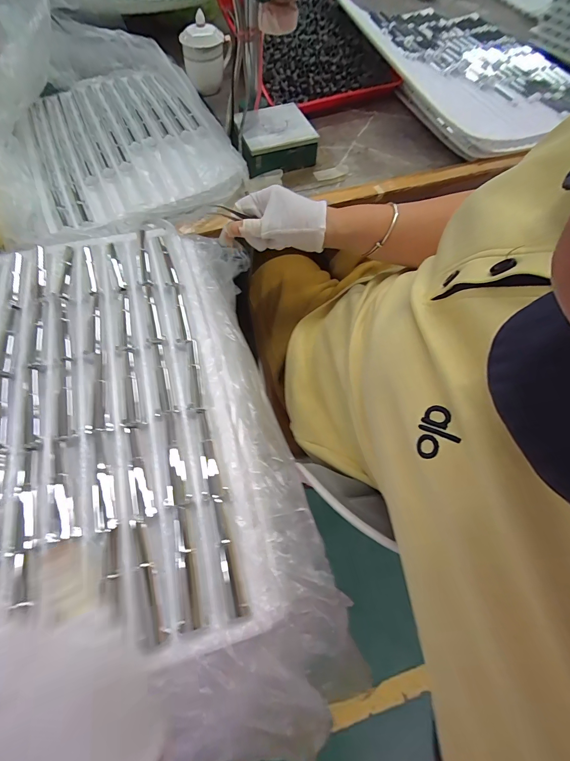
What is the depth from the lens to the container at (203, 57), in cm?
70.3
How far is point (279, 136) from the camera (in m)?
0.581
